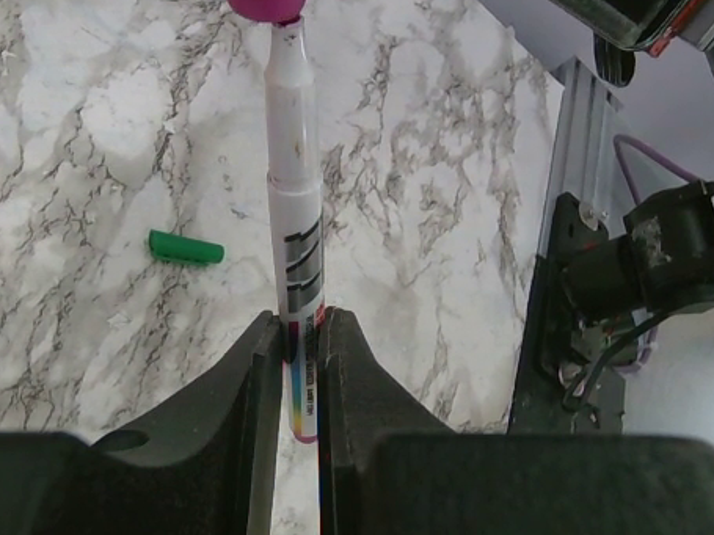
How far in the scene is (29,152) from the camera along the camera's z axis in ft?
0.990

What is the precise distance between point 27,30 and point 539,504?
1.221ft

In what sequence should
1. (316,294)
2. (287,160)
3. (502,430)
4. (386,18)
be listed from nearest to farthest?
(287,160) < (316,294) < (502,430) < (386,18)

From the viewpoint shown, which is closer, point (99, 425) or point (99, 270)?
point (99, 425)

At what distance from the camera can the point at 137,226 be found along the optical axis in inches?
12.82

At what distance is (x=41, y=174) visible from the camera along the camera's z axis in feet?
0.992

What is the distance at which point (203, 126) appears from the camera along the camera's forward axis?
1.222 feet

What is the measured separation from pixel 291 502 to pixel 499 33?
0.516 metres

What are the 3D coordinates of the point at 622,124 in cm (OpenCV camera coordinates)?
(31.6, -17.1, 73.8)

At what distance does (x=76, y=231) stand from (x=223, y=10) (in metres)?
0.199

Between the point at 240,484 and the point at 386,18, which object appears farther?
the point at 386,18

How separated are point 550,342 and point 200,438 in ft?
1.513

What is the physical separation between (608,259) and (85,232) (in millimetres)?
399

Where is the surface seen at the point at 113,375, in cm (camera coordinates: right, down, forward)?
(-11.8, 5.2, 29.4)

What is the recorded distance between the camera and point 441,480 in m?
0.034

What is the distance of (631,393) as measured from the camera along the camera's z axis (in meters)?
0.563

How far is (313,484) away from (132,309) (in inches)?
5.39

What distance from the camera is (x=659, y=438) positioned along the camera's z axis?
37mm

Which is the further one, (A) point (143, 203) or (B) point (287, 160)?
(A) point (143, 203)

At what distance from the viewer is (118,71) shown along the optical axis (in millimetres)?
348

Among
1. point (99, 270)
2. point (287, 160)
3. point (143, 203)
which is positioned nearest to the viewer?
point (287, 160)

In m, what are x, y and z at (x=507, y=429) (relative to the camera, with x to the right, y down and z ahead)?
(0.109, 0.117, 0.453)

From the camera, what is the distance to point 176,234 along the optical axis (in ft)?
1.112
